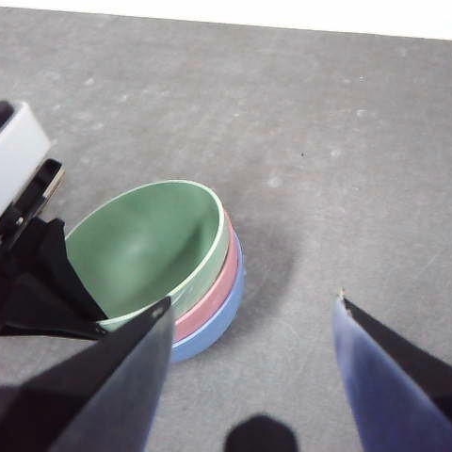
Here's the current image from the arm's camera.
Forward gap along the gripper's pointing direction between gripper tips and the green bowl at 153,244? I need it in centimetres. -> 23.9cm forward.
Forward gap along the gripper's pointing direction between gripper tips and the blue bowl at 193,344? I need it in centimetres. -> 13.7cm forward.
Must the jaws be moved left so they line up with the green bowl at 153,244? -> Yes.
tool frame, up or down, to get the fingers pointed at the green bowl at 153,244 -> Move the gripper down.
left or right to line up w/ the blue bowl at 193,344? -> Should be left.
